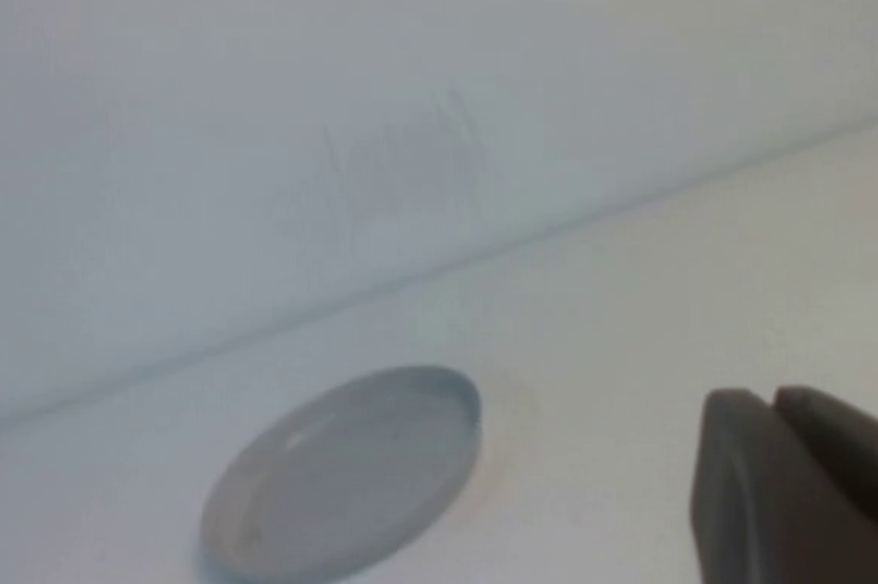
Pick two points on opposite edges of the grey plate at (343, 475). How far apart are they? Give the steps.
Actual span ≈ 16.1 cm
Edges: (204, 558), (480, 405)
Apparent span = √((480 − 204)² + (558 − 405)²) = 316 px
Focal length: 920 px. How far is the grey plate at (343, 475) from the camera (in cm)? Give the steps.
Distance = focal length × actual span ÷ apparent span = 920 × 16.1 ÷ 316 = 46.9 cm
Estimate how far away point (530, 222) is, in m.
0.695
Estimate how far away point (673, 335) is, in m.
0.494
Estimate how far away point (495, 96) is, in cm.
65.6
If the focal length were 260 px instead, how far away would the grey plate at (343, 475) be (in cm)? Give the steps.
Distance = focal length × actual span ÷ apparent span = 260 × 16.1 ÷ 316 = 13.2 cm
